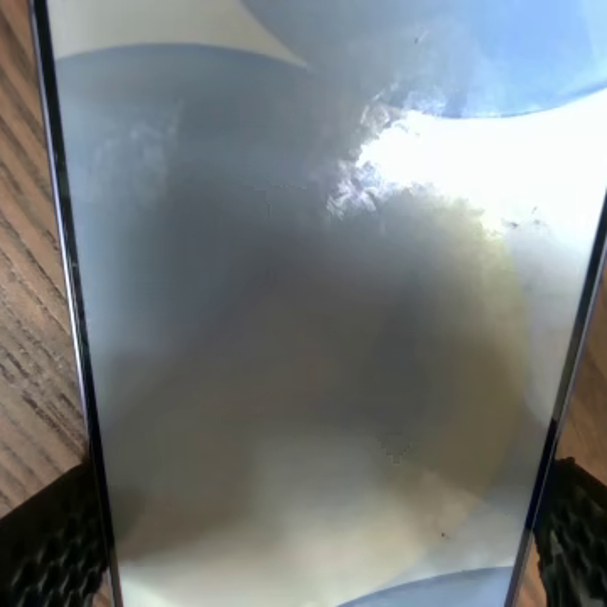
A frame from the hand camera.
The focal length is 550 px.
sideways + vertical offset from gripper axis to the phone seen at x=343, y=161 It's 6 millimetres right and 57 millimetres up.
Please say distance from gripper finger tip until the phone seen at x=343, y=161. That's about 57 millimetres.
